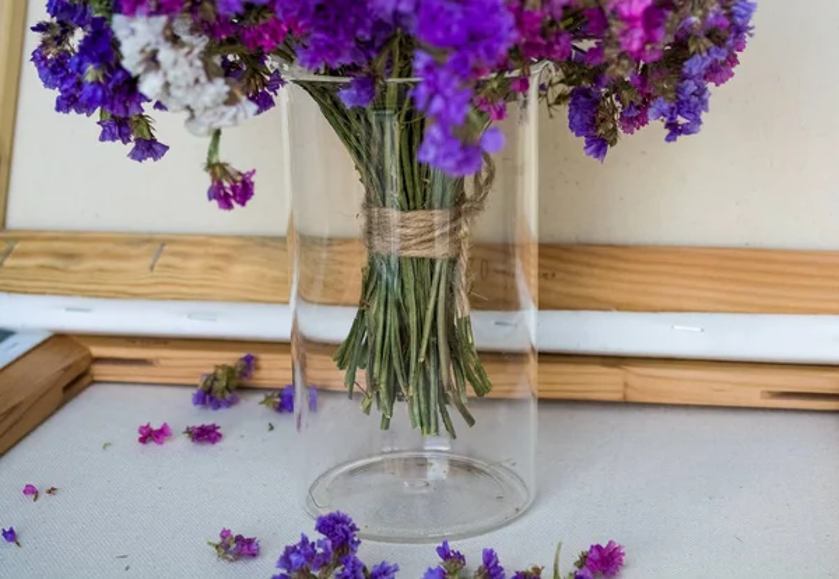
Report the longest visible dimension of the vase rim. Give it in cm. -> 11.1 cm
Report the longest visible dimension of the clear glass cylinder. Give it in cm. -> 20.6 cm
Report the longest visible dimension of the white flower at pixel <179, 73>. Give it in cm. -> 5.7 cm
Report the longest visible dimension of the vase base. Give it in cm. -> 10.0 cm
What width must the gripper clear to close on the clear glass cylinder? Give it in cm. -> 10.8 cm
